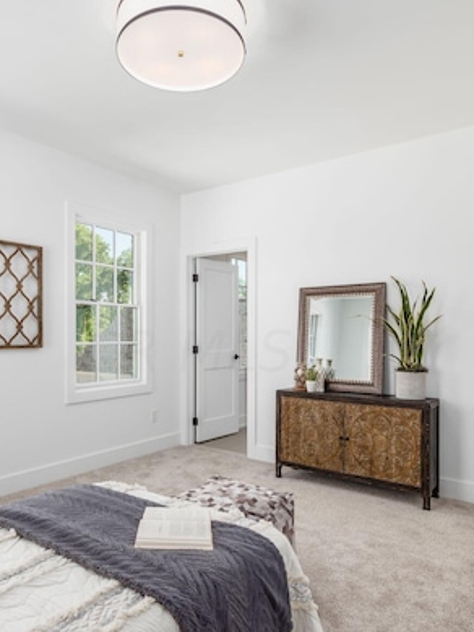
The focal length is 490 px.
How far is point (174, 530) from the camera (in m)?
1.61
